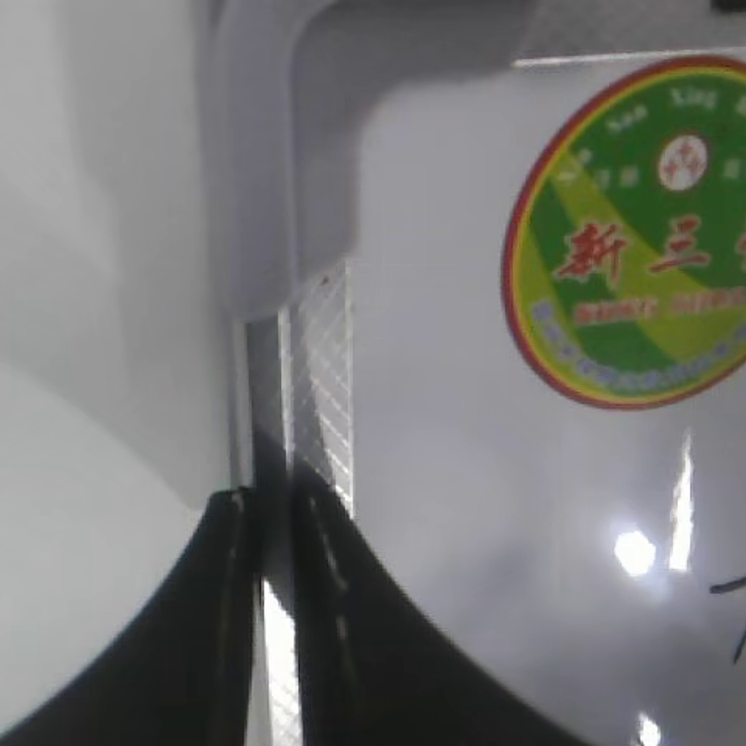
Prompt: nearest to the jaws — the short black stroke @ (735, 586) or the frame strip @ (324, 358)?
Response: The frame strip, it's closer.

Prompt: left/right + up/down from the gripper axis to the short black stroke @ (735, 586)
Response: The gripper should go 9.0 cm right and 2.2 cm down.

